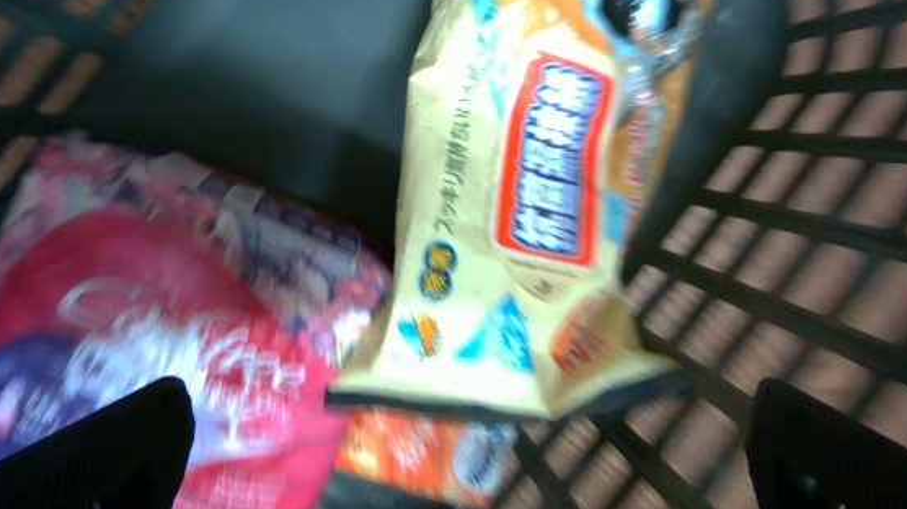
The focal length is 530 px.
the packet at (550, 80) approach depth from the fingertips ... 14.3 cm
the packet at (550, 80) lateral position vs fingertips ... right by 3.6 cm
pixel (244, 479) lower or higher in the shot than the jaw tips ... lower
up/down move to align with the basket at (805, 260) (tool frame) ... down by 2.6 cm
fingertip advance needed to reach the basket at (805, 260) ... 9.6 cm
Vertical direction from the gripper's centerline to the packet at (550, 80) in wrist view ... up
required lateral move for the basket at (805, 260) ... right
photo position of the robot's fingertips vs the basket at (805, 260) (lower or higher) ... lower
